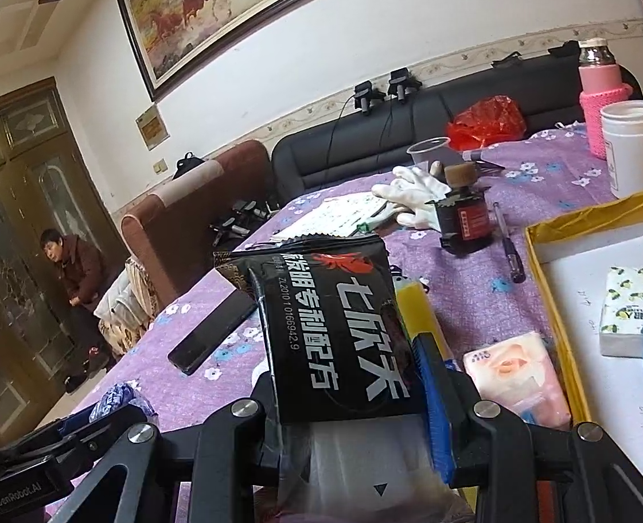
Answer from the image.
Of the black packet seen at [334, 329] and the point at [95, 214], the one farther from the camera is the point at [95, 214].
Checking the point at [629, 120] against the point at [321, 326], the one with less depth is the point at [321, 326].
The nearer to the camera, of the point at [113, 73] and the point at [390, 367], is the point at [390, 367].
The camera sees the point at [268, 34] at a depth of 167.6 centimetres.
The estimated depth of the point at [98, 246] from the camera is 287.4 centimetres.
Going straight from the black packet seen at [334, 329] to the point at [390, 367] covers 2.0 centimetres.
Taking depth into account, the point at [268, 34] and the point at [321, 326] are 205.9 centimetres apart.
